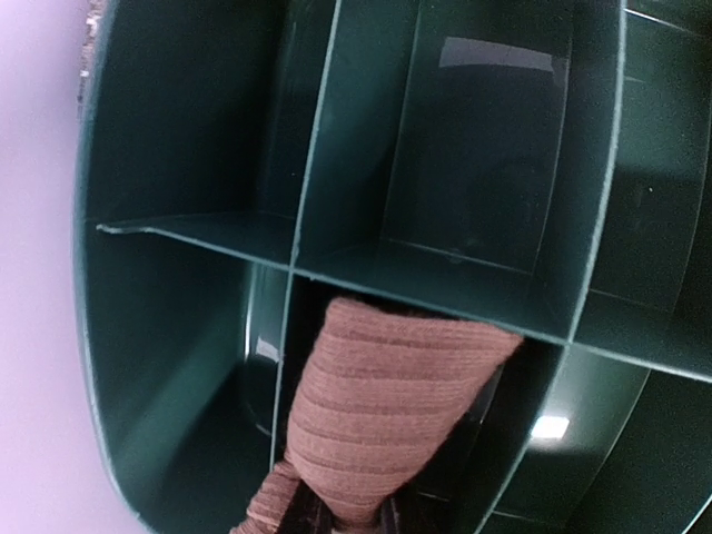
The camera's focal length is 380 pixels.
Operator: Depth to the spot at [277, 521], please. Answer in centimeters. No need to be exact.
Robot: The depth of the spot at [277, 521] is 6 cm.
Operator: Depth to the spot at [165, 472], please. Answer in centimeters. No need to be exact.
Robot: The depth of the spot at [165, 472] is 13 cm.
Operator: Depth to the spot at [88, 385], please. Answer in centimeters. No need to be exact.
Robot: The depth of the spot at [88, 385] is 10 cm.
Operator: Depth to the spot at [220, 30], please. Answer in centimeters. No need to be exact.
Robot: The depth of the spot at [220, 30] is 11 cm.
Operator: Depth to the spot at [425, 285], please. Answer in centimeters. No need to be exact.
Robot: The depth of the spot at [425, 285] is 8 cm.
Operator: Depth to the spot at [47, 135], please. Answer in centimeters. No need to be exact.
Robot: The depth of the spot at [47, 135] is 21 cm.
